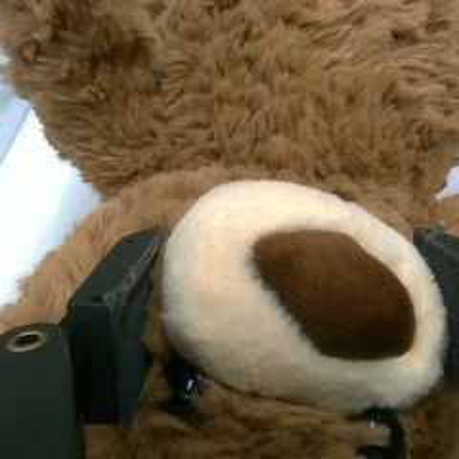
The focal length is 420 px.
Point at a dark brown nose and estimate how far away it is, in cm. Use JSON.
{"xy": [335, 291], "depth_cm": 7.8}
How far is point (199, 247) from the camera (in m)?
0.09
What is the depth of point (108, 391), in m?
0.07
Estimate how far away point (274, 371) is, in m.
0.08
